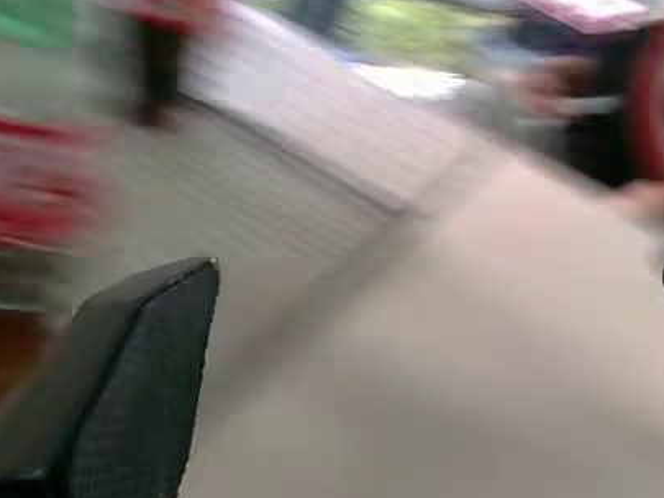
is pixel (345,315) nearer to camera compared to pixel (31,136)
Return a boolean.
False

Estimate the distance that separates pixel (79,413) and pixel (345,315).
Roughly 26.0 centimetres.

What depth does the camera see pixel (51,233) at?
Roughly 17.0 centimetres.

